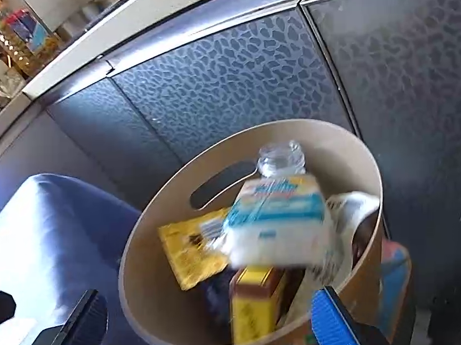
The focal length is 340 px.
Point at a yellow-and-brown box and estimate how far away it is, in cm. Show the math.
Position in the image: (252, 306)
Edges: (230, 305), (281, 308)
Size in the image = sqrt((281 - 230)^2 + (308 - 305)^2) = 51 px
True size ≈ 3.0 cm
Depth = focal length * true size / size in the image = 340 * 3.0 / 51 = 20.0 cm
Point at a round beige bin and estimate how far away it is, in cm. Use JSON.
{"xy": [149, 317], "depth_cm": 24.5}
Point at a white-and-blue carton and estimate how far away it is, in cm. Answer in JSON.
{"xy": [274, 230], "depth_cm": 19.1}
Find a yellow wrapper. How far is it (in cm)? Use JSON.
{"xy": [188, 252], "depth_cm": 27.9}
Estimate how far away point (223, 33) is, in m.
0.345
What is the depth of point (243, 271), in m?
0.202
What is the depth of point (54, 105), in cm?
76.5
